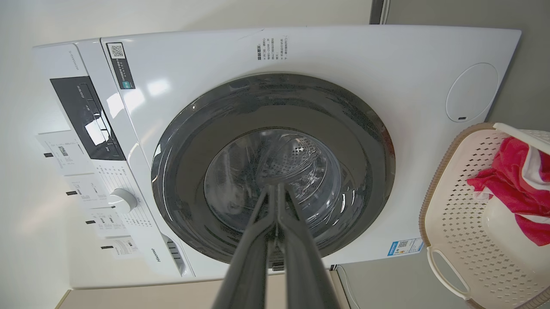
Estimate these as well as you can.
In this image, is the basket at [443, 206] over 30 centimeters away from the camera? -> yes
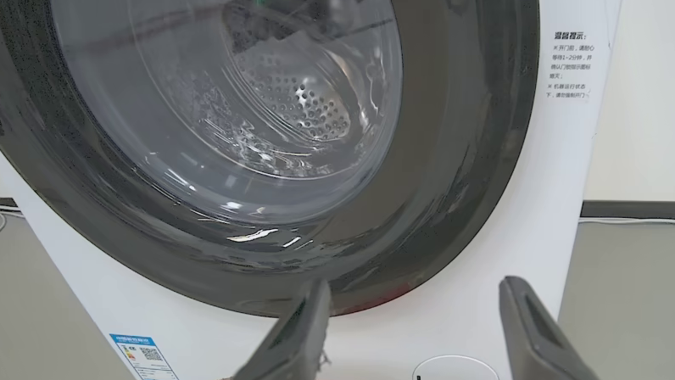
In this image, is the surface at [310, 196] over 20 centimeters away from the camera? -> yes
